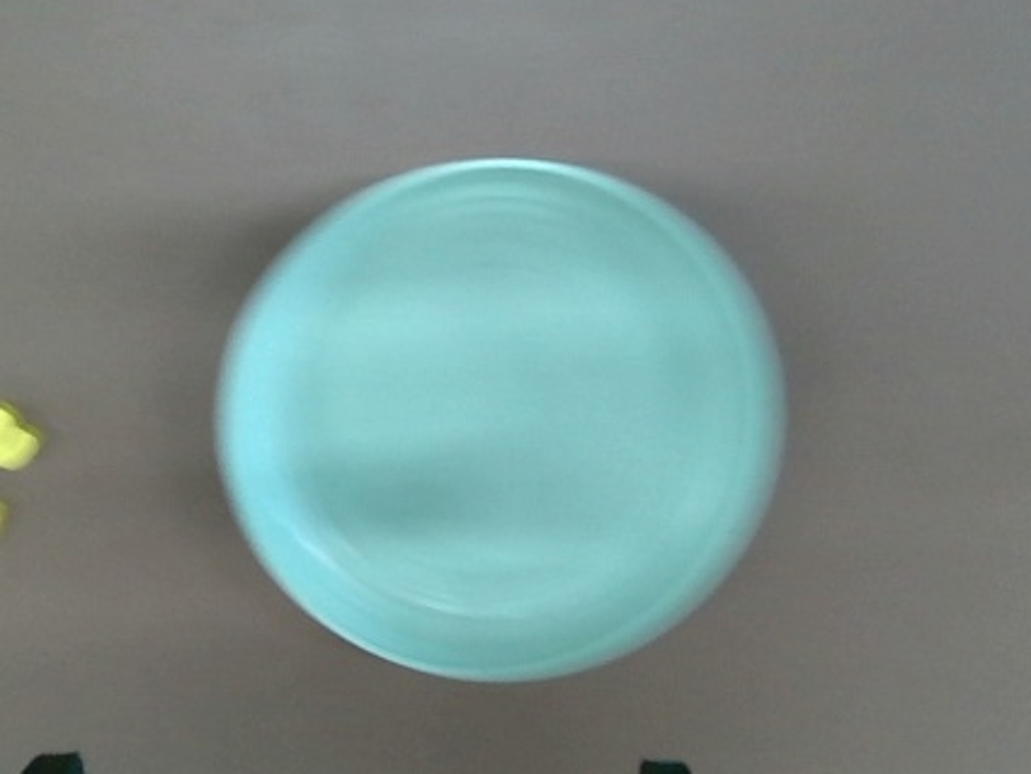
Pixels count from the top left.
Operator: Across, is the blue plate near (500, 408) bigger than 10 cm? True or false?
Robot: True
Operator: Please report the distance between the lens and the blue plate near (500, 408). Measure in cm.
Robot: 36
